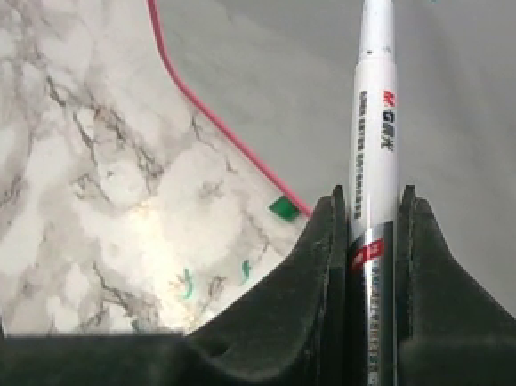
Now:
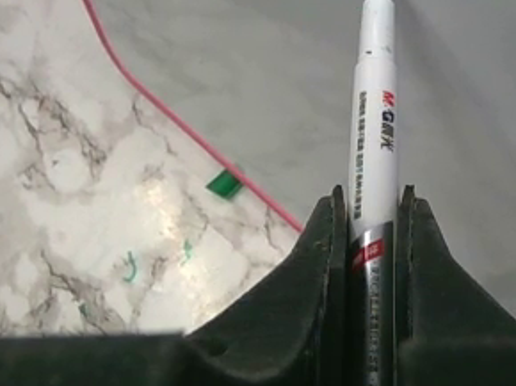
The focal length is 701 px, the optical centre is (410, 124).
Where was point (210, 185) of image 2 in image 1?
[272, 206]
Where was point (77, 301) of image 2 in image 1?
[129, 317]
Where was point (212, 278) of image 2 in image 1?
hidden
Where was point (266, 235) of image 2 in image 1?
hidden
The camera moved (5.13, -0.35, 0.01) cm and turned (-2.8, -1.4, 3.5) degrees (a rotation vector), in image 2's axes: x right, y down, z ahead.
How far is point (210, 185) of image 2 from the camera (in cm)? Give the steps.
In image 1: (272, 206)
Lens distortion: small
Without the rotation = (272, 206) rotated by (2.8, 1.4, -3.5) degrees = (294, 179)
Shift in x = 294 - 210 = 84 px
Pixels from centre = 294 - 410 = -116 px
Depth = (focal length * move right - pixels from centre * move ahead) / shift = (701 * 5.13 - (-116) * 0.01) / 84 = (3596.13 - (-1.16)) / 84 = 3597.29 / 84 = 42.8 cm
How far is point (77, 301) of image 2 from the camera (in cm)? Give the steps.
In image 1: (129, 317)
Lens distortion: small
Without the rotation = (129, 317) rotated by (2.8, 1.4, -3.5) degrees = (163, 295)
Shift in x = 163 - 77 = 86 px
Pixels from centre = 163 - 410 = -247 px
Depth = (focal length * move right - pixels from centre * move ahead) / shift = (701 * 5.13 - (-247) * 0.01) / 86 = (3596.13 - (-2.47)) / 86 = 3598.6 / 86 = 41.8 cm
